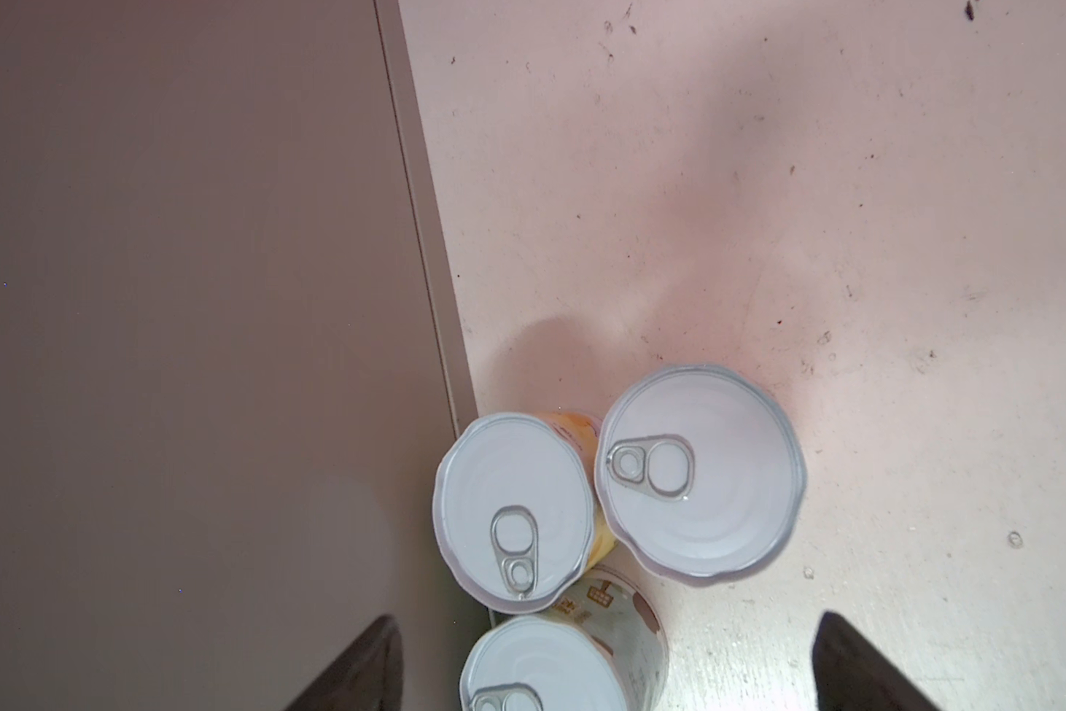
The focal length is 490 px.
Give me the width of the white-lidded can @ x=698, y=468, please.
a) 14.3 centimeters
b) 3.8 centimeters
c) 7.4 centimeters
c
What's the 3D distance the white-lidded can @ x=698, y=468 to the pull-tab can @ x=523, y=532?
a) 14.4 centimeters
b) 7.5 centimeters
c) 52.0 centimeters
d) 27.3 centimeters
b
